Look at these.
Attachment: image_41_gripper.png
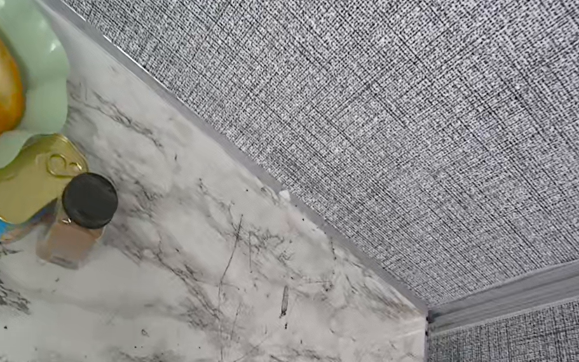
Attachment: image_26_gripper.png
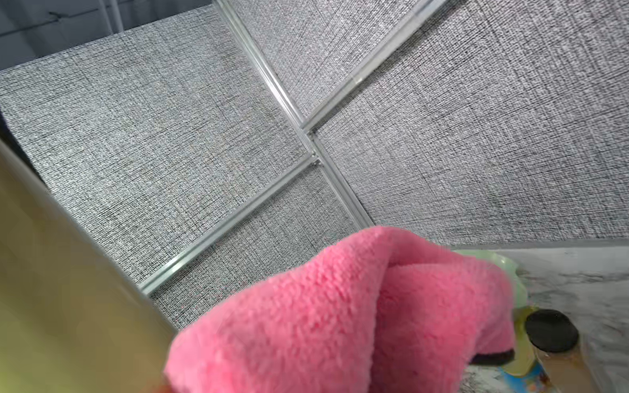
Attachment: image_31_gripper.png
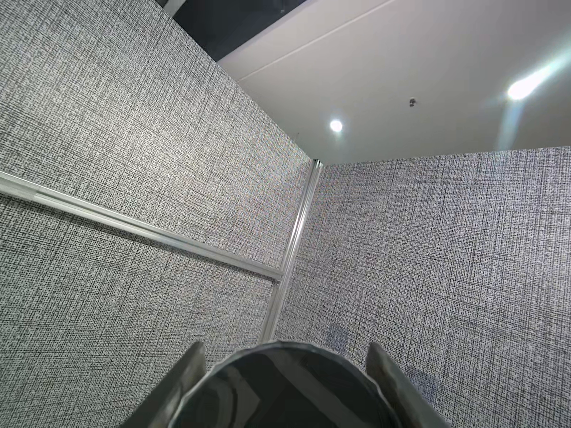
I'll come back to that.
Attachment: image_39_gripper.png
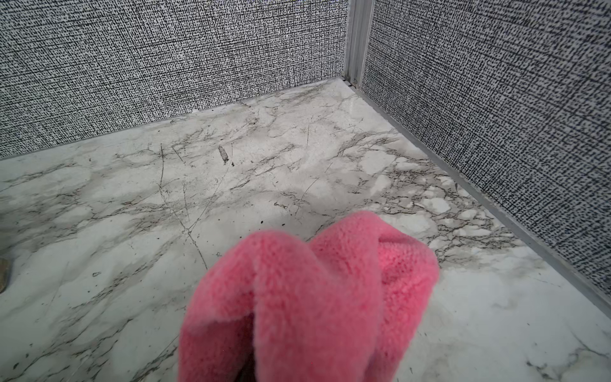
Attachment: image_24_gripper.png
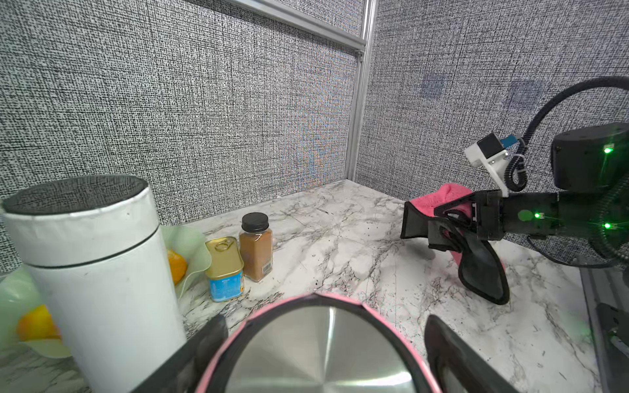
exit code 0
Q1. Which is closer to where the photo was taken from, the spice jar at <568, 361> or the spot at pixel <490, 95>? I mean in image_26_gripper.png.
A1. The spice jar at <568, 361>

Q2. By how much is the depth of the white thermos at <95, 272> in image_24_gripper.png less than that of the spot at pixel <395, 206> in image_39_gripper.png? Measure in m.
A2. 0.147m

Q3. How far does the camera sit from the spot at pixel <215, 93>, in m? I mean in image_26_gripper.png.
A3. Roughly 0.762m

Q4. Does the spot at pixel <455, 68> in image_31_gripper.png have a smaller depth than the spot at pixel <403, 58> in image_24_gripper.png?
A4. Yes

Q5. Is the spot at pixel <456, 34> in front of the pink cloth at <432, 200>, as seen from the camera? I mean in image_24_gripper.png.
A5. No

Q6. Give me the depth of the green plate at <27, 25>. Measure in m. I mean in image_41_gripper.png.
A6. Roughly 0.417m

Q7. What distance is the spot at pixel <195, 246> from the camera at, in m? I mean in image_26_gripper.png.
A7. Roughly 0.666m

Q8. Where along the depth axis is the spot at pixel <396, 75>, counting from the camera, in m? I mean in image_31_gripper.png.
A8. Roughly 0.618m

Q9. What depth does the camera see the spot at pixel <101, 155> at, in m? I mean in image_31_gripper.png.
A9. Roughly 0.508m

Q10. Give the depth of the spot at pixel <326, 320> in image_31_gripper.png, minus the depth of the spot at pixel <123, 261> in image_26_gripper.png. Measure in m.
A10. 0.162m

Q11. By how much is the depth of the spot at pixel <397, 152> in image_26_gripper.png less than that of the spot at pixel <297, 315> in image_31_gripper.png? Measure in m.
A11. 0.161m

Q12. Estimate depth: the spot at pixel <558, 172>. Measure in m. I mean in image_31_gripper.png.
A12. Roughly 0.564m

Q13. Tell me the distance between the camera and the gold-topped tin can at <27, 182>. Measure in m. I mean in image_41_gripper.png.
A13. Roughly 0.348m

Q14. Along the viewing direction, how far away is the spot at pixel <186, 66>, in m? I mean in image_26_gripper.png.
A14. Roughly 0.740m

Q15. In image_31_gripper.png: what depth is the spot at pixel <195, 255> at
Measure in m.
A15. Roughly 0.686m

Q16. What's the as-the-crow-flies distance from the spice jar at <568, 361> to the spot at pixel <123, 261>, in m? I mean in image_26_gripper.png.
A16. Roughly 0.775m

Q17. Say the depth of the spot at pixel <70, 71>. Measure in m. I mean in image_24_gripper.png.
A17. Roughly 0.368m

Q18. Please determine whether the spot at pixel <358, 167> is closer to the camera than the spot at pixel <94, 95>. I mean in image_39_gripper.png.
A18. Yes

